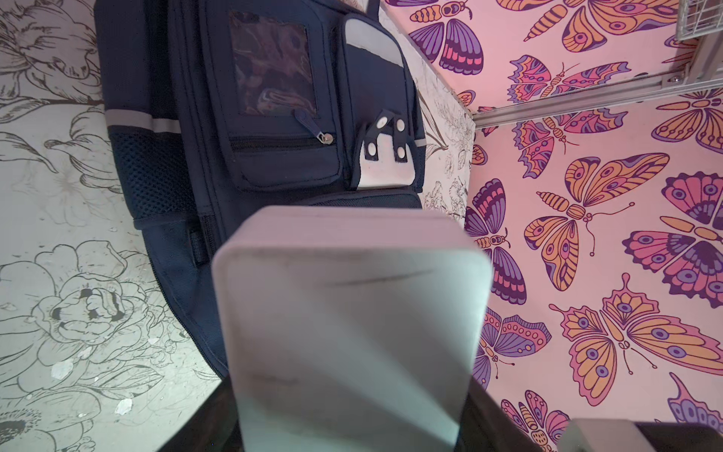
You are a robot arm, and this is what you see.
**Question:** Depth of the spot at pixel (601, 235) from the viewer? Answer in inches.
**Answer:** 22.7 inches

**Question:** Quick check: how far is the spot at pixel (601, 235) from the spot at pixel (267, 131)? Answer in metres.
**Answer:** 0.747 metres

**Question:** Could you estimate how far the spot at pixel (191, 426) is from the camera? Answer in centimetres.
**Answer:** 6.1 centimetres

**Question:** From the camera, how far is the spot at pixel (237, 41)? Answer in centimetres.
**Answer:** 21.5 centimetres

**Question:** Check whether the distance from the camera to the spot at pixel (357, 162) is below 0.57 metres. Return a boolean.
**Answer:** true

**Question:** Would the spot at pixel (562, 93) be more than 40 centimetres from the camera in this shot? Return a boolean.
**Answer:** true

